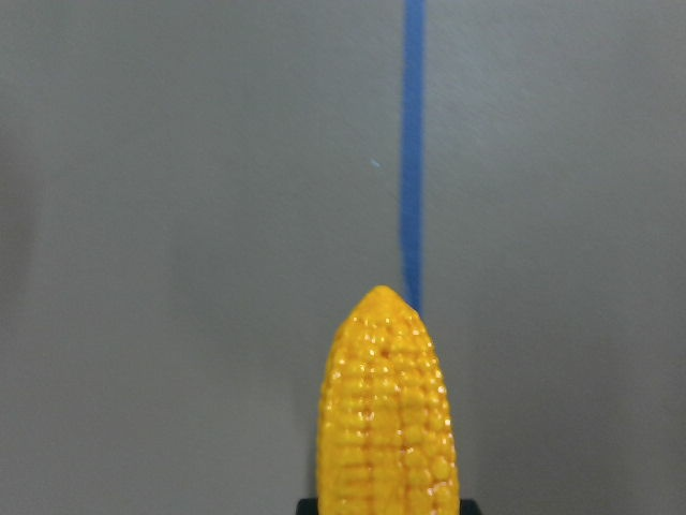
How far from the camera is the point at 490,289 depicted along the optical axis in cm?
22.3

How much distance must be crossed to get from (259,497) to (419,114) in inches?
7.48

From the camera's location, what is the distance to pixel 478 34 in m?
0.25

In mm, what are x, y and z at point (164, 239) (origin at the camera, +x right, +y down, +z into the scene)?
(-87, -8, 239)

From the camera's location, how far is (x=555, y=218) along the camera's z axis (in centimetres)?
22.7

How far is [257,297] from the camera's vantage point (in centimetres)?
23.0

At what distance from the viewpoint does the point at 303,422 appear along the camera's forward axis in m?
0.22

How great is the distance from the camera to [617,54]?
0.783 ft

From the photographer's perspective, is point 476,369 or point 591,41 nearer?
point 476,369

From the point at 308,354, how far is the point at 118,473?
99 millimetres

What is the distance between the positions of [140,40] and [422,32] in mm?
148

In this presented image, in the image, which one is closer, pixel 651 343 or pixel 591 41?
pixel 651 343

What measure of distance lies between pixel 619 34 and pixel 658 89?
33 mm

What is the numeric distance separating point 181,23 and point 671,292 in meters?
0.27

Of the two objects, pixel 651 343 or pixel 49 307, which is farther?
pixel 49 307

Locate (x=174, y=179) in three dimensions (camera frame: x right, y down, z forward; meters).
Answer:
(-0.084, -0.038, 0.246)

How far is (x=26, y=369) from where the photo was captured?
0.23 meters

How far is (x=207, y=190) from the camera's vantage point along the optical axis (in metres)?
0.24

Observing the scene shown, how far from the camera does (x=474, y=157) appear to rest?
23.5 centimetres

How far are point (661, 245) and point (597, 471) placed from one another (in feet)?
0.34

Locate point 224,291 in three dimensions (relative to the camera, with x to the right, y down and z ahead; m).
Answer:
(-0.056, 0.017, 0.233)
